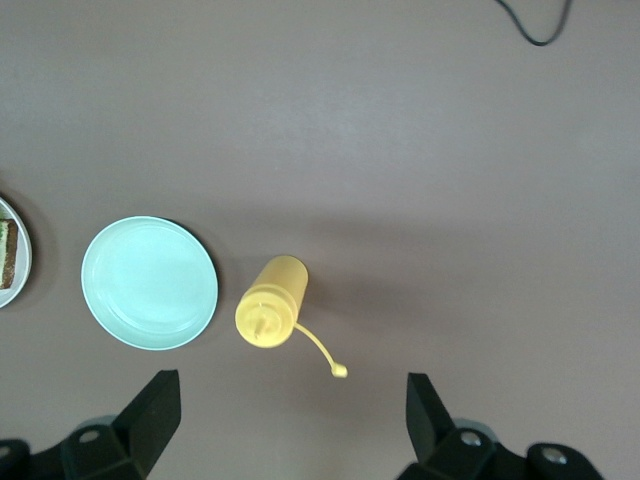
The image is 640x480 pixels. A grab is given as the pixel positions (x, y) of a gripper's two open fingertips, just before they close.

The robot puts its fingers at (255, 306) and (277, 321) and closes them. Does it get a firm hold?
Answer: No

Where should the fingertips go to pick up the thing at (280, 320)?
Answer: [[232, 296], [302, 330]]

